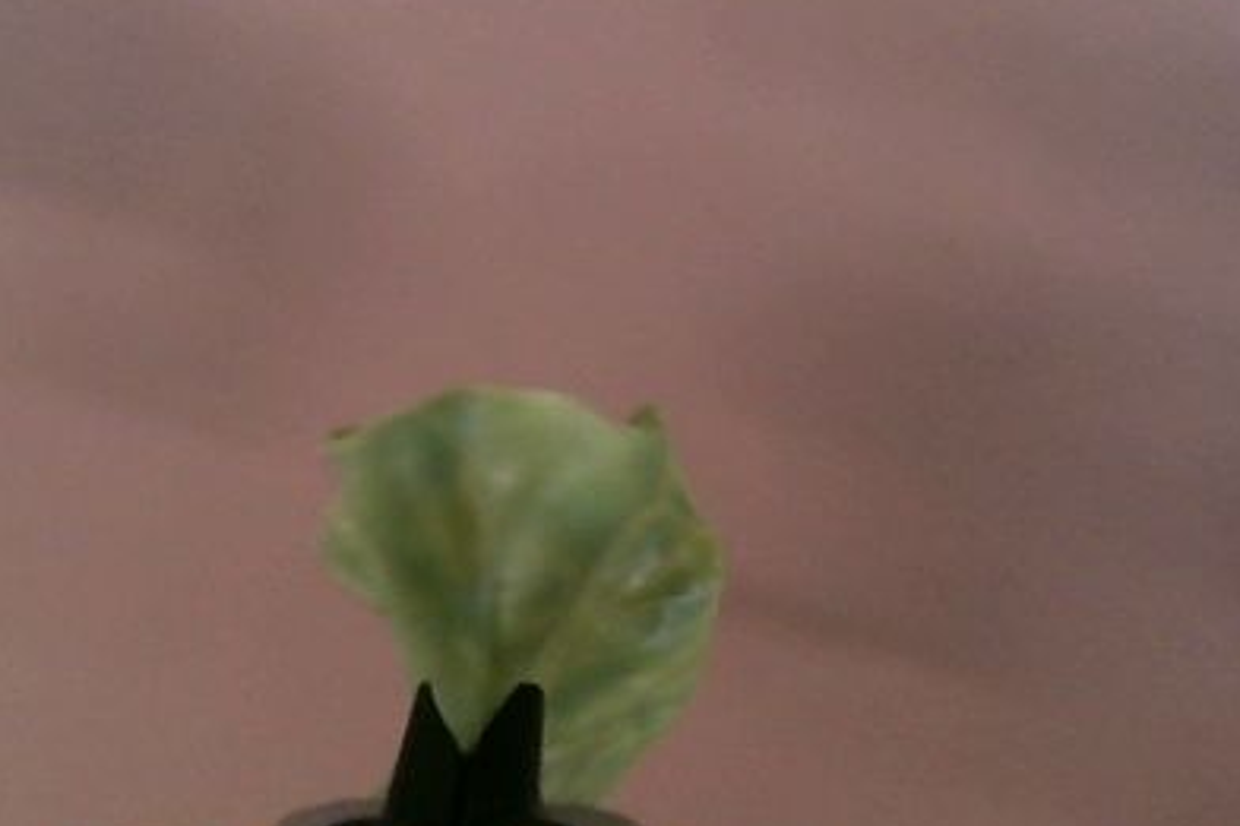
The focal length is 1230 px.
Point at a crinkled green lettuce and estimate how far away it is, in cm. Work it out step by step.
Position in the image: (529, 568)
Opposite edges: (427, 401), (669, 730)
Size in pixels = √((669 - 427)² + (730 - 401)²) = 408 px
Actual size ≈ 5.6 cm
Depth = focal length · actual size / size in pixels = 1230 · 5.6 / 408 = 16.9 cm
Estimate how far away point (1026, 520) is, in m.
0.344
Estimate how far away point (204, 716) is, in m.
0.411
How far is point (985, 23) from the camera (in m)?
0.295
